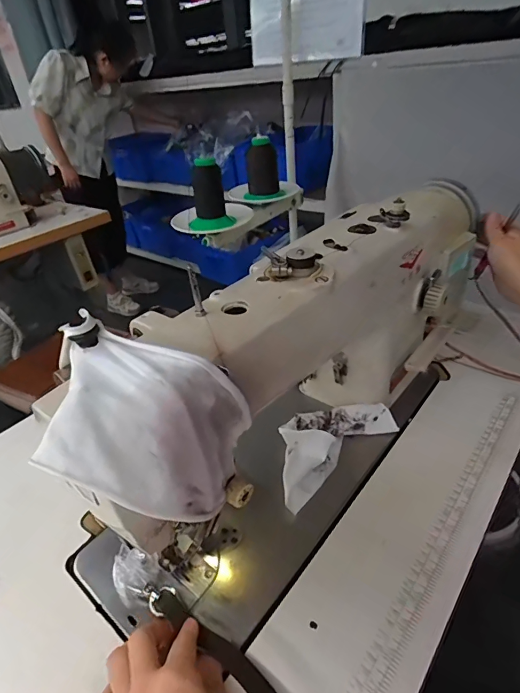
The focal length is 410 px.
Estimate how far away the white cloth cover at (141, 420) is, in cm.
24.6
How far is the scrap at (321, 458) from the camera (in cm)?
47.4
